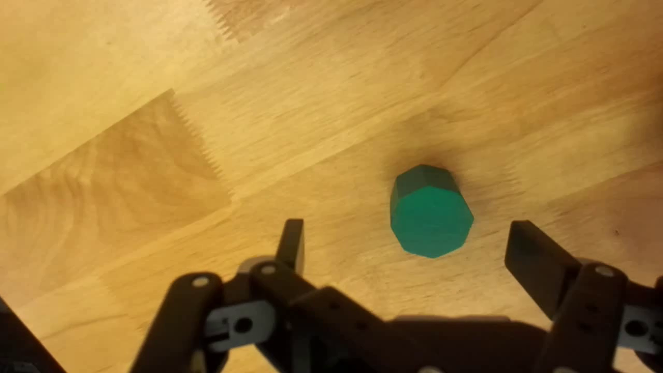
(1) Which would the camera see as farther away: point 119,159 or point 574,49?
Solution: point 119,159
